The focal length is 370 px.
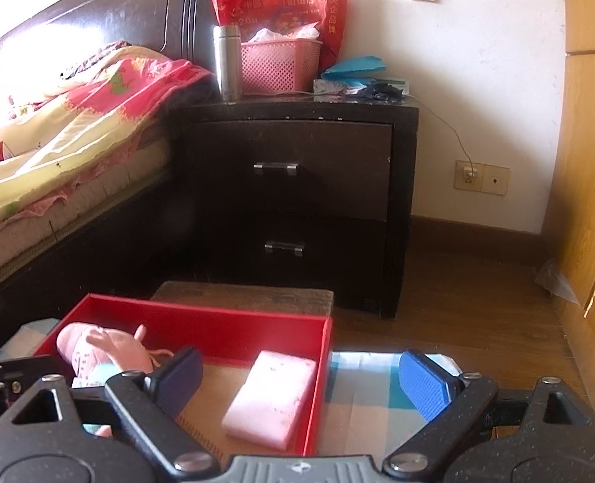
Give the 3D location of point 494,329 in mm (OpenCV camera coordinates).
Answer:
(475, 206, 771)

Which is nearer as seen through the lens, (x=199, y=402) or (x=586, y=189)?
(x=199, y=402)

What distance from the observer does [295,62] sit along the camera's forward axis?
80.4 cm

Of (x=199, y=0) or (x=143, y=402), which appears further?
(x=199, y=0)

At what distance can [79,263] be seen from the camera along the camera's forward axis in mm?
575

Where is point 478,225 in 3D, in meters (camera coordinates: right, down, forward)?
(0.557, -0.056, 1.032)

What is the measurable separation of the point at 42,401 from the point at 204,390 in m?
0.291

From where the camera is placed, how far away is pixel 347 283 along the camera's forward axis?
2.662 feet

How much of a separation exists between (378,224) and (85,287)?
0.581 m

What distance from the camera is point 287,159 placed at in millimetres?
719

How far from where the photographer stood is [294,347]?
1.135 ft

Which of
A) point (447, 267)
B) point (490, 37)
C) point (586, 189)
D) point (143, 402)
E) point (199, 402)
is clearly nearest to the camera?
point (143, 402)

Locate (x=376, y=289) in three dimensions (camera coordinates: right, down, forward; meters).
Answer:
(0.176, 0.106, 0.795)

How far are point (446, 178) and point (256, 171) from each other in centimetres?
59.7

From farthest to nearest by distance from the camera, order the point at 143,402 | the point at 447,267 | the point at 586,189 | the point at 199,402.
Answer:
the point at 447,267 > the point at 586,189 > the point at 199,402 > the point at 143,402

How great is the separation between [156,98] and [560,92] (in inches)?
41.81

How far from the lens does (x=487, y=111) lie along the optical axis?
89.4 centimetres

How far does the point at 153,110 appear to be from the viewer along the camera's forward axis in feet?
2.282

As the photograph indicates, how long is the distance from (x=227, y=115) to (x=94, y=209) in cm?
32.8

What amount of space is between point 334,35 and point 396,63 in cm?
18.9

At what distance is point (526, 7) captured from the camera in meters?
0.718

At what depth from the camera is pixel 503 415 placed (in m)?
0.075

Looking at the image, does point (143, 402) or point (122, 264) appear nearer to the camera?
point (143, 402)
